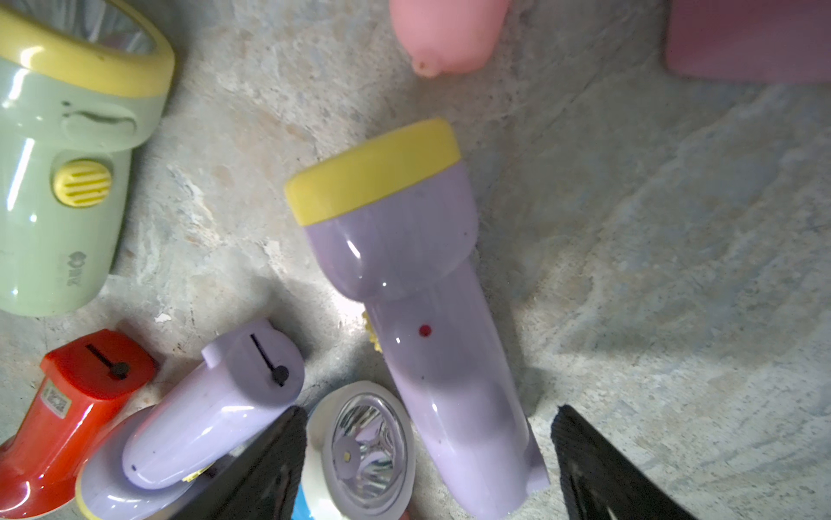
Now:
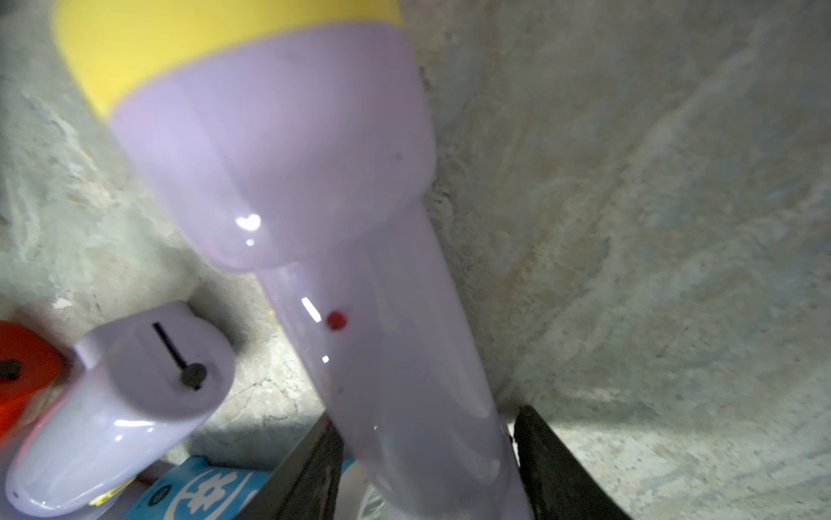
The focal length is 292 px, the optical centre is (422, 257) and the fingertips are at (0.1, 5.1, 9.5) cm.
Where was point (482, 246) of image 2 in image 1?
[500, 281]
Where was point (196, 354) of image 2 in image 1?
[279, 359]
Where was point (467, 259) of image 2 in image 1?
[489, 290]
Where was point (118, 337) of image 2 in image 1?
[231, 344]
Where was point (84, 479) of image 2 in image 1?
[195, 454]
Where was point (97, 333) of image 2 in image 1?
[217, 341]
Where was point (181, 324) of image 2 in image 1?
[268, 335]
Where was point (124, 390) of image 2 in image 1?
[239, 384]
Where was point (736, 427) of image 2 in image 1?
[697, 422]
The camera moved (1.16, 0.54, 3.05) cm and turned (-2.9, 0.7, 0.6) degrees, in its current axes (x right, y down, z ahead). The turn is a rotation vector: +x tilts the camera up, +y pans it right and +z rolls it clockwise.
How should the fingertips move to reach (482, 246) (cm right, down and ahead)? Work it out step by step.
Match in image 1: (500, 281)
Lens distortion: small, but non-square pixels can throw off triangulation
Estimated depth ≈ 8.1 cm
Right of the camera = (x − centre x) × depth / focal length = (482 − 422) × 8.1 / 292 = 1.7 cm
Down from the camera = (y − centre y) × depth / focal length = (246 − 257) × 8.1 / 292 = -0.3 cm
From the fingertips = (right, down, depth) − fingertips = (1.7, -0.3, 8.1) − (0.1, 5.1, 9.5) = (1.6, -5.4, -1.4) cm
Would the fingertips close on that exact spot? no
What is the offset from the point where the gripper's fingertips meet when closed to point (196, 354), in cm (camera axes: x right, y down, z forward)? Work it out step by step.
Match in image 1: (279, 359)
Lens distortion: small
Corrected for the turn = (279, 359) rotated by (2.9, -0.7, -0.6) degrees = (278, 345)
Parallax in x = 278 − 196 = 82 px
Pixels from centre = 278 − 422 = -144 px
Depth = (focal length × move right − pixels from centre × move ahead) / parallax = (292 × 1.16 − (-144) × 3.05) / 82 = (338.72 − (-439.2)) / 82 = 777.92 / 82 = 9.5 cm
Right of the camera ≈ -7.4 cm
Down from the camera ≈ 2.9 cm
From the fingertips = (right, down, depth) − fingertips = (-7.4, 2.9, 9.5) − (0.1, 5.1, 9.5) = (-7.5, -2.2, 0.0) cm
Would the fingertips close on that exact spot? no
